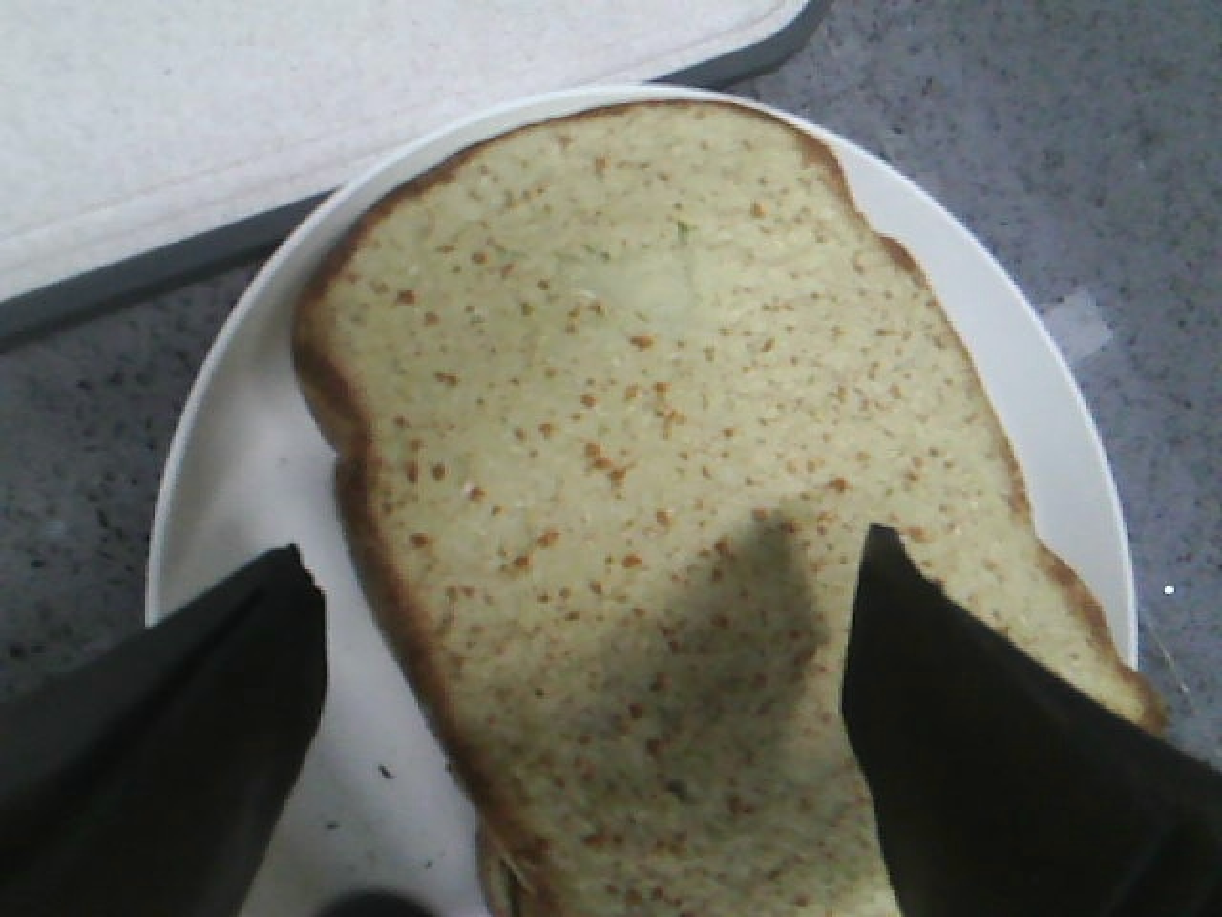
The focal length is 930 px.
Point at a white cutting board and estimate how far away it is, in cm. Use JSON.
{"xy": [163, 123], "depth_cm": 15.9}
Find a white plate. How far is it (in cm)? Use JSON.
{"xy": [249, 469], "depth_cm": 14.9}
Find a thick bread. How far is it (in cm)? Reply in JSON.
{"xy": [625, 377], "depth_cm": 14.4}
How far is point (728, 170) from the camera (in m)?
0.154
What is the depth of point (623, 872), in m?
0.135
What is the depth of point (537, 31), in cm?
18.8
